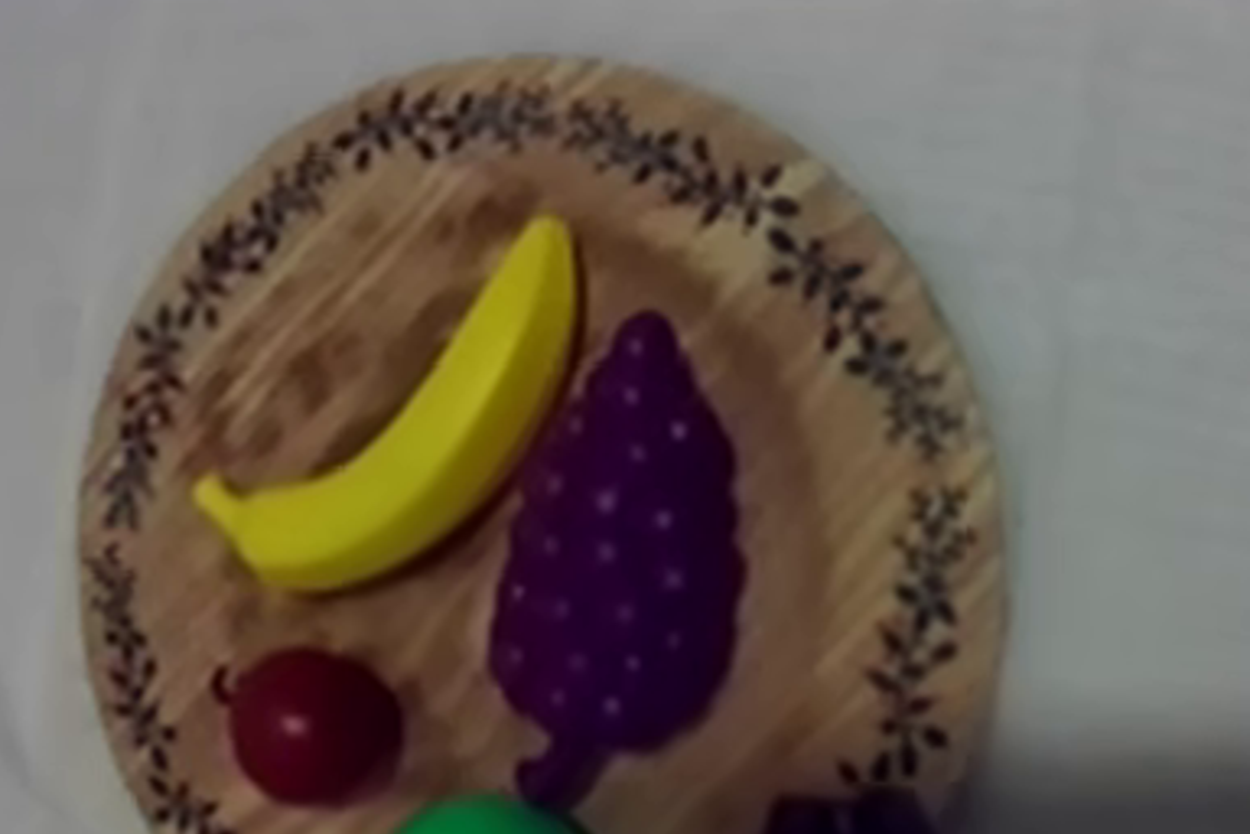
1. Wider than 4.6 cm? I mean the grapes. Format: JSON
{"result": true}
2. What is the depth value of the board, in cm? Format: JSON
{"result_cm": 36.2}
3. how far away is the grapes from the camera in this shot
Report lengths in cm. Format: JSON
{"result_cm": 32.9}
